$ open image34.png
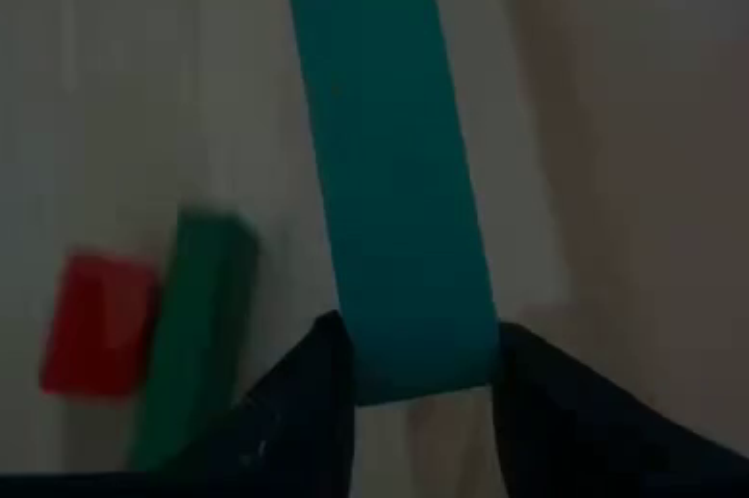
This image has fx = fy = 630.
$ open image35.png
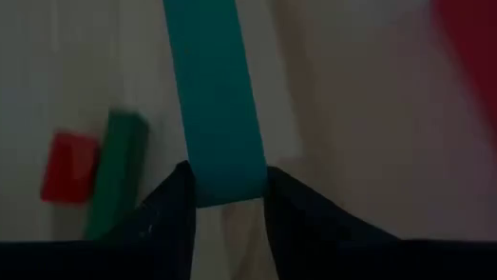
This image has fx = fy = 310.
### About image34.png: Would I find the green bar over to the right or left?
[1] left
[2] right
1

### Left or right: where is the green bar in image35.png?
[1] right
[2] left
2

